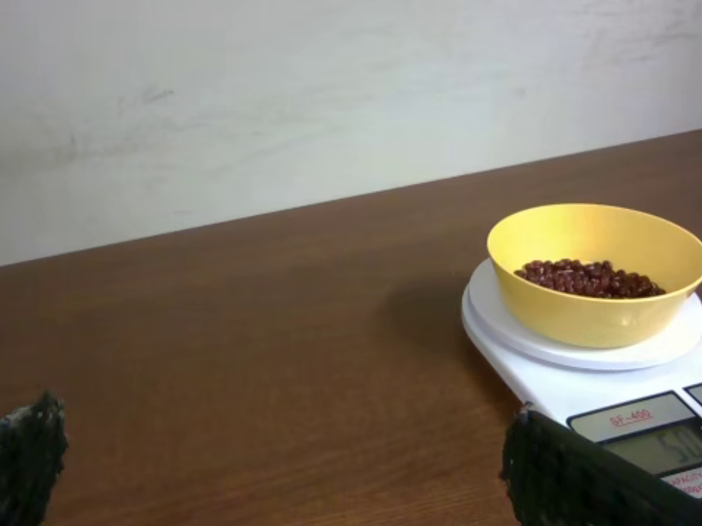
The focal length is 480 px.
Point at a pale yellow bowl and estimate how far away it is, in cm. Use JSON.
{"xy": [588, 233], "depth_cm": 35.9}
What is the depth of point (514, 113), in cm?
61.9
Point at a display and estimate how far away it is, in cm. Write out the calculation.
Position in the image: (663, 450)
Opposite edges: (656, 431), (667, 471)
Size in the image = √((667 - 656)² + (471 - 431)²) = 41 px
True size ≈ 2.0 cm
Depth = focal length × true size / size in the image = 480 × 2.0 / 41 = 23.4 cm
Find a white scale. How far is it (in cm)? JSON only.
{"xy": [657, 396], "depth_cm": 27.0}
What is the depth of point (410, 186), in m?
0.642
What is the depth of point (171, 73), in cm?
53.6
